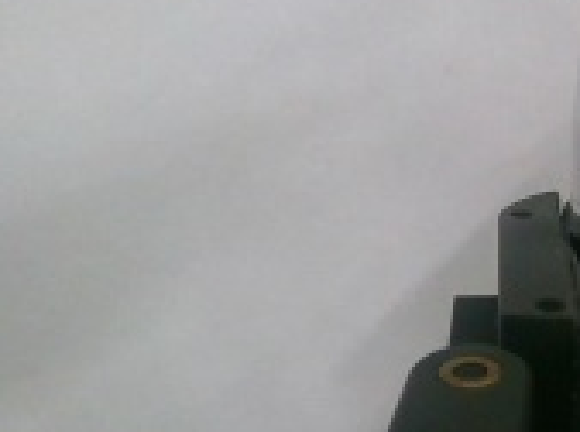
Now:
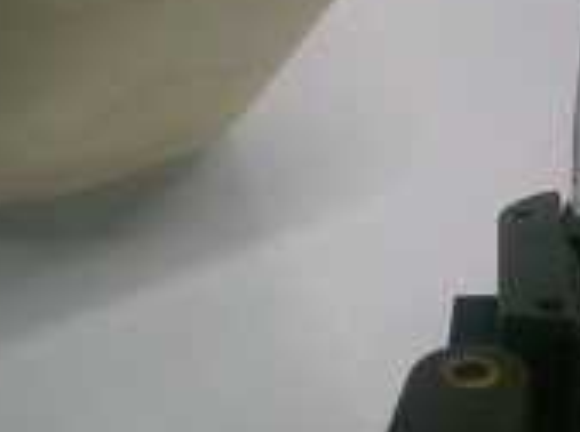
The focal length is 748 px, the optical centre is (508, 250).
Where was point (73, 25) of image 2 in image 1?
out of view
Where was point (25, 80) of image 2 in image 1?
out of view
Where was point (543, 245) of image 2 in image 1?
on the gripper
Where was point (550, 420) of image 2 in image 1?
on the gripper
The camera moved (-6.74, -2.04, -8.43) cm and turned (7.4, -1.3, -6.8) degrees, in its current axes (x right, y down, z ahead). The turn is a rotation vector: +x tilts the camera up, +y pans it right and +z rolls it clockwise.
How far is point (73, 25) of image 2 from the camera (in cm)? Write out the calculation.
Same point in image 1: out of view, so can't triangulate
Depth ≈ 10.9 cm
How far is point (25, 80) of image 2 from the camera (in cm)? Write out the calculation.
Same point in image 1: out of view, so can't triangulate
Depth ≈ 11.7 cm
